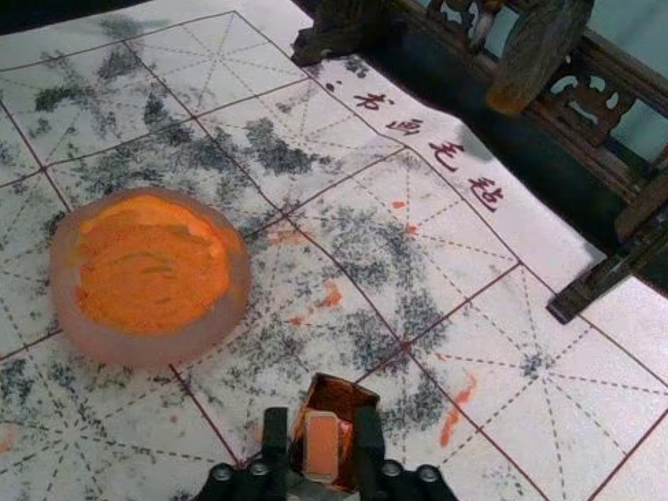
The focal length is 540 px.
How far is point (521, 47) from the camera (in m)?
0.268
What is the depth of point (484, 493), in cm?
22.8
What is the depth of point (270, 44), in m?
0.410
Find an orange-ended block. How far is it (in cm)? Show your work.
Pixel: (321, 424)
Opposite edges: (320, 482), (323, 412)
Size in pixels = sqrt((323 - 320)^2 + (482 - 412)^2) = 70 px
Real size ≈ 1.9 cm
Distance = focal length * real size / size in pixels = 540 * 1.9 / 70 = 14.7 cm
